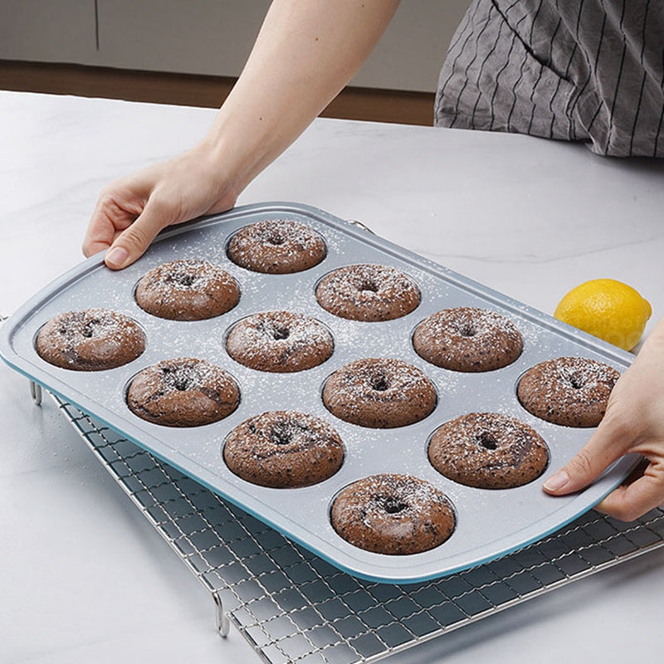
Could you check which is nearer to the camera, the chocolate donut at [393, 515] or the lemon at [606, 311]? Pretty sure it's the chocolate donut.
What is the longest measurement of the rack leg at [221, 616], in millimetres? Roughly 25 millimetres at its longest.
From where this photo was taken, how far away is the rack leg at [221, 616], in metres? I'd say 0.859 metres.
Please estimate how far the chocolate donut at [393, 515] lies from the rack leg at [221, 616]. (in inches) That's roughly 4.5 inches.
